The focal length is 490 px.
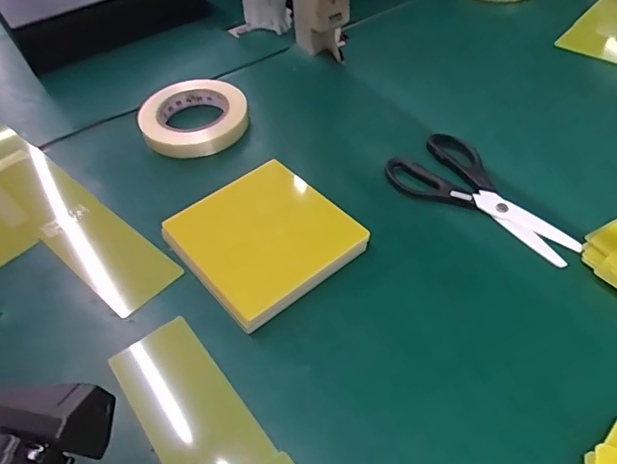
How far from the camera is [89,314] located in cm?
41.4

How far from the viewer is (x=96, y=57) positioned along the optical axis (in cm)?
70.3

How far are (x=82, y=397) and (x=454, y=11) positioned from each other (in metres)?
0.72

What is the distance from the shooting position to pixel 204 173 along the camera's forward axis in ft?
1.75

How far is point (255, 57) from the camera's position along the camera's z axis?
0.66 m

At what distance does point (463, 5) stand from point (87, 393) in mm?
742

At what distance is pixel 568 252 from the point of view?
0.43m

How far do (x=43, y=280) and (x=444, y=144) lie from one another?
40.8cm

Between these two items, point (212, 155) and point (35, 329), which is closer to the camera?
point (35, 329)

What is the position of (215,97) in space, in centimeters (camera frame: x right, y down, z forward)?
(-11.0, -15.9, 58.2)

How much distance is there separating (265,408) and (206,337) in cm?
7.6

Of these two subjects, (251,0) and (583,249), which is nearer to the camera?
(583,249)

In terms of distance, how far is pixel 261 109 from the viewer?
633 mm

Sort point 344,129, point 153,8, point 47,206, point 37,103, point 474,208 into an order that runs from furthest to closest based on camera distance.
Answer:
point 37,103 → point 153,8 → point 344,129 → point 47,206 → point 474,208

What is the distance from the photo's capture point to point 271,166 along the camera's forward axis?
47.6 centimetres

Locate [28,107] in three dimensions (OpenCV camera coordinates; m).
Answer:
(-0.442, -0.196, 0.777)

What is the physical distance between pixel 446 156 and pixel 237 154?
22.5cm

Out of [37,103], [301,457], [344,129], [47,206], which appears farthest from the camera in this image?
[37,103]

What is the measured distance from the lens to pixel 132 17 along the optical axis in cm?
67.1

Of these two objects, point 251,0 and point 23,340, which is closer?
point 23,340

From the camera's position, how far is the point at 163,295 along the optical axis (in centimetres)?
42.4

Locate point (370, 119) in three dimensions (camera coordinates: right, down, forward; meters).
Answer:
(0.077, -0.137, 0.605)

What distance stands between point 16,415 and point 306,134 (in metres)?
0.46
